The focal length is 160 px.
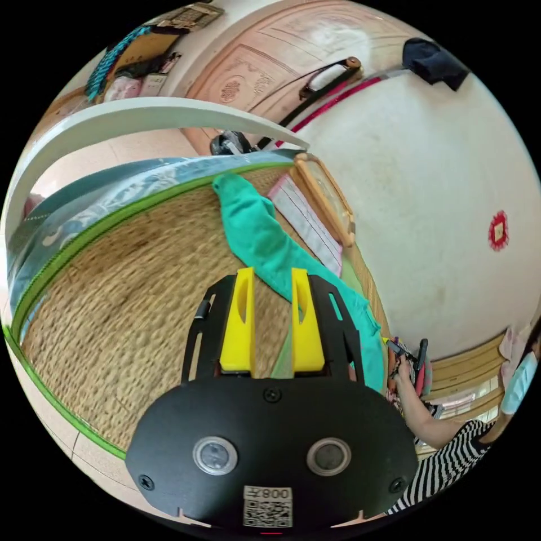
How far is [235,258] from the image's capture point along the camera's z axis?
0.896 ft
